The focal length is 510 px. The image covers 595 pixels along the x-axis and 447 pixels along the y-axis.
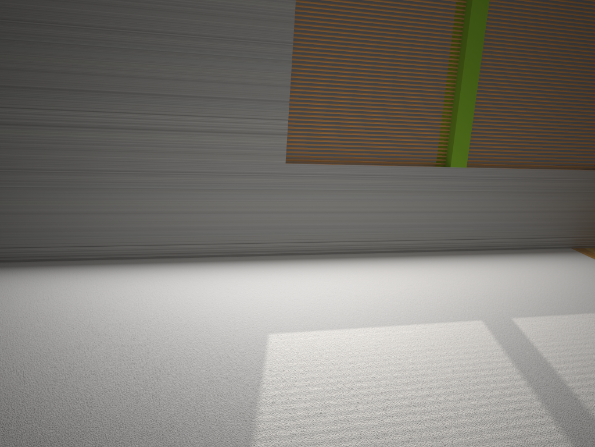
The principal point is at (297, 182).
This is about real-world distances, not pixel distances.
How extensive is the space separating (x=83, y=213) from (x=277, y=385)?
181 centimetres

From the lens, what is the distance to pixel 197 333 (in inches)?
99.0

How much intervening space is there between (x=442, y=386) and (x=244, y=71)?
217 centimetres

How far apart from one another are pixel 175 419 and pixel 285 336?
2.52ft

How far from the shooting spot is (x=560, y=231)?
4227mm

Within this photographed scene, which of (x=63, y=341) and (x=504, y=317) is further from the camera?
(x=504, y=317)

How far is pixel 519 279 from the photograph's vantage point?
3.51 metres

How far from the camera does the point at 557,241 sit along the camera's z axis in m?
4.24

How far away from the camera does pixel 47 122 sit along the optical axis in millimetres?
3096

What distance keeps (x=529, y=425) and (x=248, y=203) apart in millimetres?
2115

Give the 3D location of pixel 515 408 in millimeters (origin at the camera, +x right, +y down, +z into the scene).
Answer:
(891, 923, 2102)

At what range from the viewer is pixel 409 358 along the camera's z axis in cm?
242

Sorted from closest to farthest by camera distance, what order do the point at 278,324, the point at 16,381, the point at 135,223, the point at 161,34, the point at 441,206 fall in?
the point at 16,381
the point at 278,324
the point at 161,34
the point at 135,223
the point at 441,206

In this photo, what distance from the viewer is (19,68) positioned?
2.99m

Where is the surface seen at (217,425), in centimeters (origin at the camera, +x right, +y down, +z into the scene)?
(-29, 89, 188)

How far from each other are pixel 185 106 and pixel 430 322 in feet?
6.43

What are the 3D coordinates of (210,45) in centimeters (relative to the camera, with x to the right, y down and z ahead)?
(-55, -86, 323)

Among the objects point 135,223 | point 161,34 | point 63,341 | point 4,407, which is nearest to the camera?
point 4,407

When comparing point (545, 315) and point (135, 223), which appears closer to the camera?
point (545, 315)

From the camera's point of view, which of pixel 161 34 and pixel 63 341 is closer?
pixel 63 341

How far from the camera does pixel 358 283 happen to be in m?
3.27

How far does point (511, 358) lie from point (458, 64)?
7.01ft

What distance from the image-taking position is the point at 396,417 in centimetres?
199
